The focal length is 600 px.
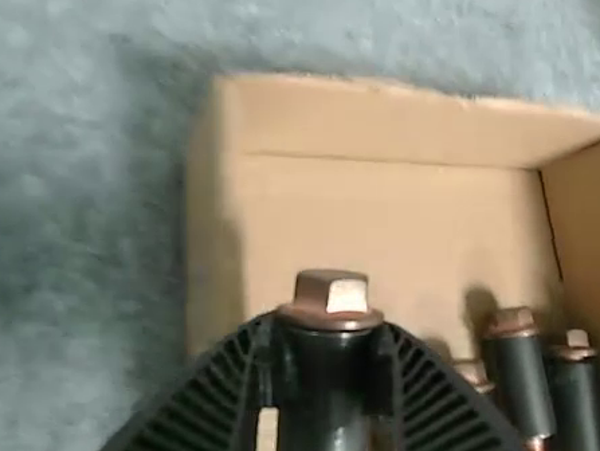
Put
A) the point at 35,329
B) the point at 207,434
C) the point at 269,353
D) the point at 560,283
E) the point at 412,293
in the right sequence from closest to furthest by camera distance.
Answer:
the point at 207,434, the point at 269,353, the point at 35,329, the point at 412,293, the point at 560,283

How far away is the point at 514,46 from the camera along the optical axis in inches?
10.97

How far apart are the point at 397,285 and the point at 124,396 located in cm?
9.8

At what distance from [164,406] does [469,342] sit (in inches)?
6.00

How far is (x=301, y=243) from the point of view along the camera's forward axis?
209 millimetres

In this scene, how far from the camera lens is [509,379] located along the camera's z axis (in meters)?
0.211

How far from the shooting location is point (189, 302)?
187 millimetres

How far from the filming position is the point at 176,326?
0.615 ft

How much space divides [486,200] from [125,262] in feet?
0.469

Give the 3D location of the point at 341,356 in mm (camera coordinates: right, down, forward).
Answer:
(8, 25, 116)

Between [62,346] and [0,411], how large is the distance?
0.021m

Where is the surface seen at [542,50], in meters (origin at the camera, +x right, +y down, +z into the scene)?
(0.118, -0.085, 0.285)

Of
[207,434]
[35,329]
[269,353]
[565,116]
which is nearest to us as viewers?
[207,434]

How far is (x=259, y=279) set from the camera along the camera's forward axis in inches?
7.88

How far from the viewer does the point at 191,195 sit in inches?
7.54

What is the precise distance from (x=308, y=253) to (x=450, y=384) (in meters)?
0.110

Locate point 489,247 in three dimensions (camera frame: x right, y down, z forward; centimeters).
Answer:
(7.7, 0.9, 24.0)

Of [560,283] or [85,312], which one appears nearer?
[85,312]

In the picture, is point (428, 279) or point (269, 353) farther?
point (428, 279)

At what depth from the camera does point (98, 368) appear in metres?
0.177

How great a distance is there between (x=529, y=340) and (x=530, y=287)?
0.110 feet

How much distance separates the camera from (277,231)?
0.207 metres

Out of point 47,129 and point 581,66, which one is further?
point 581,66
